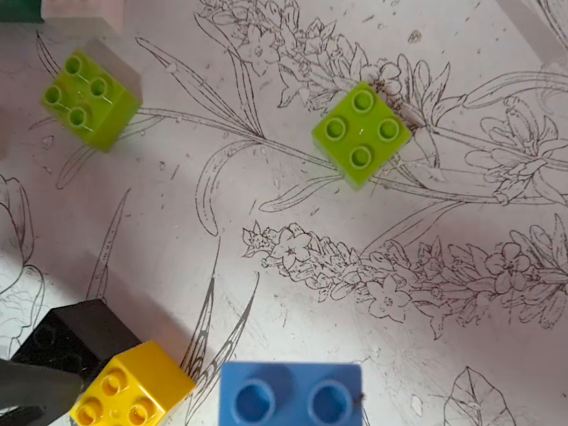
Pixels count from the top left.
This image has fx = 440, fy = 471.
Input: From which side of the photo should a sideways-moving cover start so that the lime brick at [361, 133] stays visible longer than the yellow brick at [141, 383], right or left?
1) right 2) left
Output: 2
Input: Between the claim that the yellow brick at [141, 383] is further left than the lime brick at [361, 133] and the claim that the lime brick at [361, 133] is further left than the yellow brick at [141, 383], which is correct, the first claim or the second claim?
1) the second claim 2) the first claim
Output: 2
